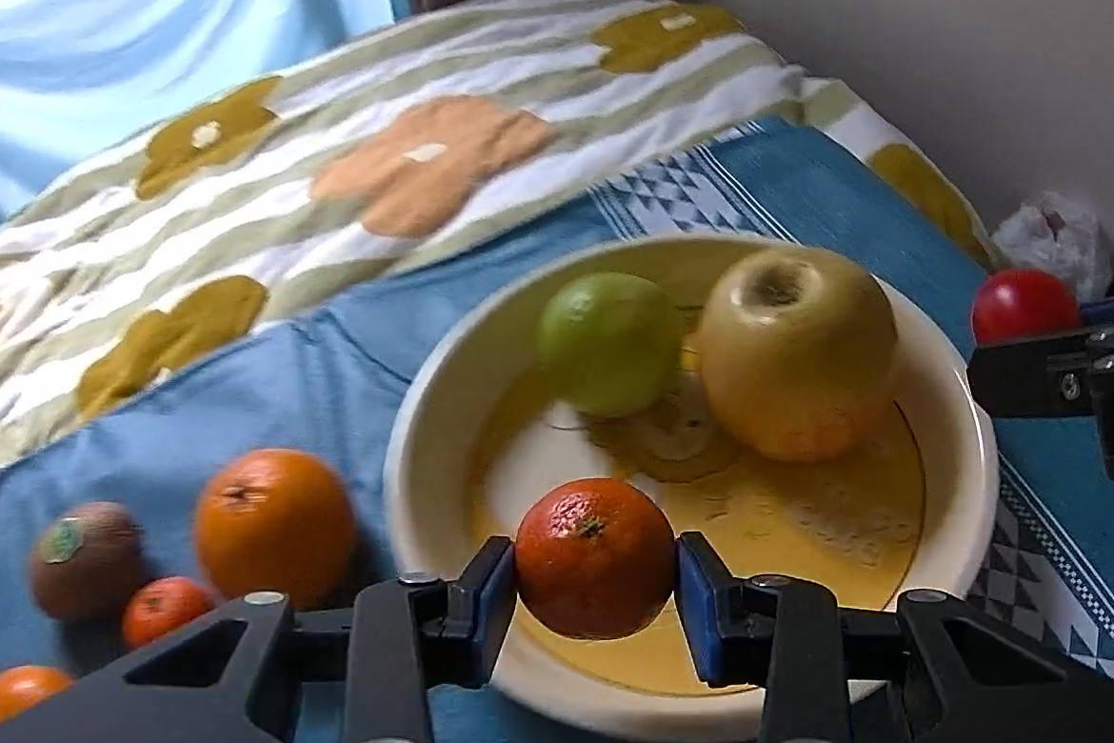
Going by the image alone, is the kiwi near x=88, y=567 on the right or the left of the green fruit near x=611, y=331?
Left
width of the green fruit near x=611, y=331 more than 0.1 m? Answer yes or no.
No
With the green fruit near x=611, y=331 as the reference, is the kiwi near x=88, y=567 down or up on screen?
Down
